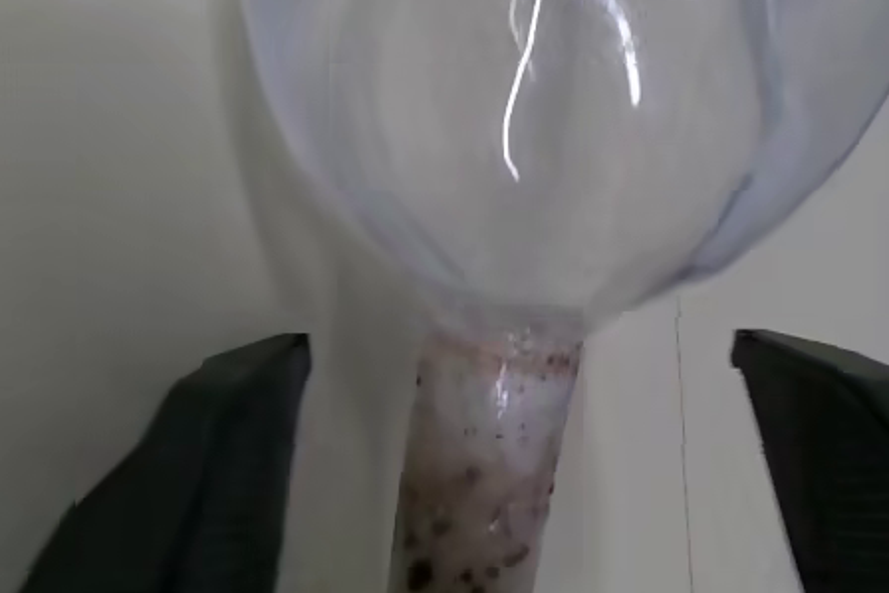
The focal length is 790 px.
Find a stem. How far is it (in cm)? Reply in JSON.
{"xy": [477, 546], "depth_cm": 9.0}
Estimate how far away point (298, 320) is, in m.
0.106
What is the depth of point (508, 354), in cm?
8.9
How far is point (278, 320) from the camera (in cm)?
10.5
